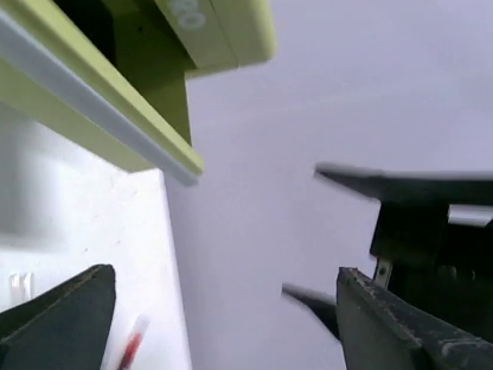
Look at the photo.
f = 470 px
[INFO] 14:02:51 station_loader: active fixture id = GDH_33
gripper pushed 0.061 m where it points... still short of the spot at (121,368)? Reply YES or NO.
YES
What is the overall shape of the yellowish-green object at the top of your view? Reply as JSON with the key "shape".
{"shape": "boxy"}
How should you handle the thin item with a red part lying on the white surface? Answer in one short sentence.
Grip it gently around its middle, across its narrow width.
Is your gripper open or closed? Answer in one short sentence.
My gripper looks open, with a gap between its dark fingers.
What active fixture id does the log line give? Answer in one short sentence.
The active fixture id is GDH_33.
